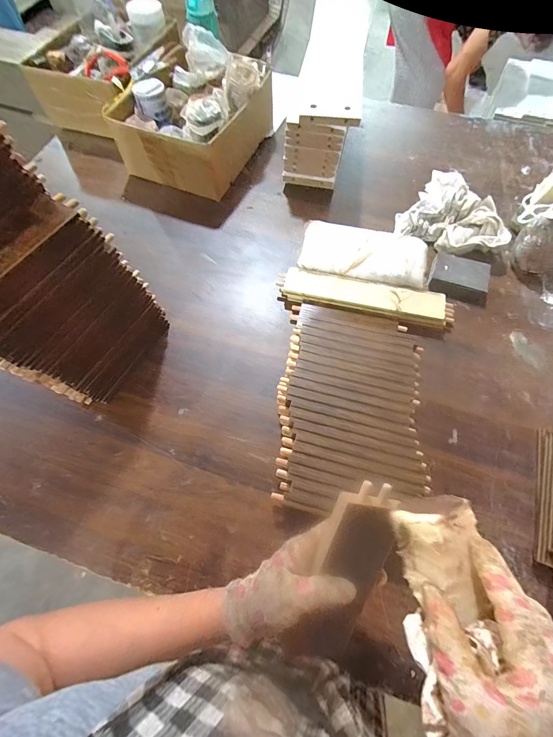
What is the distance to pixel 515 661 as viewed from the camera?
7.32 inches

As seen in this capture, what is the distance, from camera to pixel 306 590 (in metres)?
0.276

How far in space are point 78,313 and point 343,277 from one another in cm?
42.6

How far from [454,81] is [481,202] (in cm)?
116.4

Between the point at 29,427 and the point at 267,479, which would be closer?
the point at 267,479

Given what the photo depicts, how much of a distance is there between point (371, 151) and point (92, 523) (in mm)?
925

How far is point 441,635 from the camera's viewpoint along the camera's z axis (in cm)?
21.1

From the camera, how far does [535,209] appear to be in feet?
1.951

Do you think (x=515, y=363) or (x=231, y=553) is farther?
(x=515, y=363)

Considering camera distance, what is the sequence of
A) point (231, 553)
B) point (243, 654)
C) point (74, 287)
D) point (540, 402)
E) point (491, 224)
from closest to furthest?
point (243, 654) < point (74, 287) < point (231, 553) < point (540, 402) < point (491, 224)

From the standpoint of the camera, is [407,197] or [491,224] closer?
[491,224]

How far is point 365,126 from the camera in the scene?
2.582 ft

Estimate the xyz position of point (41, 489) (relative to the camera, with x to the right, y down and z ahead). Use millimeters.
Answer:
(-348, 179, 473)

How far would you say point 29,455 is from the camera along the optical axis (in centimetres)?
49.1

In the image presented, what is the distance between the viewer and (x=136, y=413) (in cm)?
52.0

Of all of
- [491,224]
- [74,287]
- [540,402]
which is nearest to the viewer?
[74,287]

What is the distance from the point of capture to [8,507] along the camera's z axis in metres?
0.465

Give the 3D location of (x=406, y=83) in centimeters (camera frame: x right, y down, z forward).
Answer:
(59.2, -129.6, 144.8)

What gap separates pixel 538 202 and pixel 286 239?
1.570ft

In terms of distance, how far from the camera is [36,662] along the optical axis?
0.267 meters

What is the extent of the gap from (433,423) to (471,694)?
13.93 inches

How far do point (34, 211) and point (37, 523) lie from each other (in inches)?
16.38

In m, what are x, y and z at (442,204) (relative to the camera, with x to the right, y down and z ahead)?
(0.329, -0.327, 0.634)
